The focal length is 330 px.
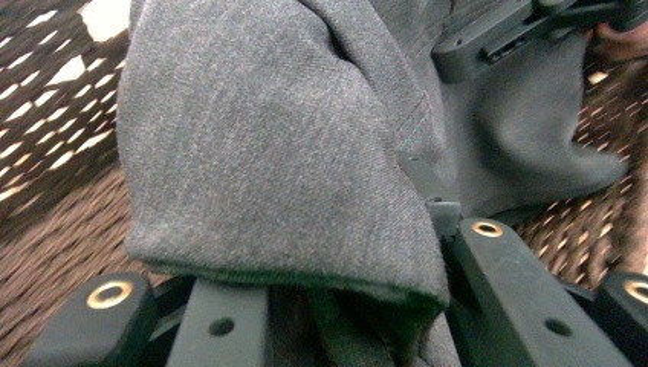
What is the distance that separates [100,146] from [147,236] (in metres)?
0.176

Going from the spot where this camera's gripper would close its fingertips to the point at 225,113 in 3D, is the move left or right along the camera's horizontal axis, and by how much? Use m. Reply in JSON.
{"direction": "left", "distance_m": 0.030}

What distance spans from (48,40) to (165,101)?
130 mm

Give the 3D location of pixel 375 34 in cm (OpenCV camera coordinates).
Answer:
(1.5, -4.4, 9.6)

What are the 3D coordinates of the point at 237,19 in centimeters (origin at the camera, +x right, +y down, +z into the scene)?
(-1.9, -3.6, 7.2)

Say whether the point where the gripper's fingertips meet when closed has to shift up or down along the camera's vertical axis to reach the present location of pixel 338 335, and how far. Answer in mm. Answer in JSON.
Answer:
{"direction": "down", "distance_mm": 32}

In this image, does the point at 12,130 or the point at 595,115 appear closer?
the point at 12,130

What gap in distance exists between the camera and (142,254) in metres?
0.068

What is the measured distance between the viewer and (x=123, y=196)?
200 mm

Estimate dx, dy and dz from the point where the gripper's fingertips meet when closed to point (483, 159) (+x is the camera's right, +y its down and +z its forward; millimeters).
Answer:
(79, -15, 73)

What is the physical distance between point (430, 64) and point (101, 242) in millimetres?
198

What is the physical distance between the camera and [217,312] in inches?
2.23

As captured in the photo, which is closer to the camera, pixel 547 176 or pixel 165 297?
pixel 165 297

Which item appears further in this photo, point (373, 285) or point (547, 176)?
point (547, 176)

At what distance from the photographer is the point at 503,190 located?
184mm

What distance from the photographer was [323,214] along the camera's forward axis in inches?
2.52

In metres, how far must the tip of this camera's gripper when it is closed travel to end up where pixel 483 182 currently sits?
0.107

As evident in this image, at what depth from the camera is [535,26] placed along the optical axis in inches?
5.22

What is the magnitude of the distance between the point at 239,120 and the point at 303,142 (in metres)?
0.014

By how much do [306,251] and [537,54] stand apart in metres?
0.161

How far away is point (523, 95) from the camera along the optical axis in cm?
17.0

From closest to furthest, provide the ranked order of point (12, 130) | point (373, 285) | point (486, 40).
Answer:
point (373, 285), point (486, 40), point (12, 130)

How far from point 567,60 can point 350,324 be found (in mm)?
165

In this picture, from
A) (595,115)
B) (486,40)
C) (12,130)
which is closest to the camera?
(486,40)

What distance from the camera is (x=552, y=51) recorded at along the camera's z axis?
0.511ft

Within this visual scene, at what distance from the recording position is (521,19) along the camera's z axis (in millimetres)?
130

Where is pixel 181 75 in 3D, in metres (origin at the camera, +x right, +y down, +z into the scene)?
(-0.031, -0.023, 0.071)
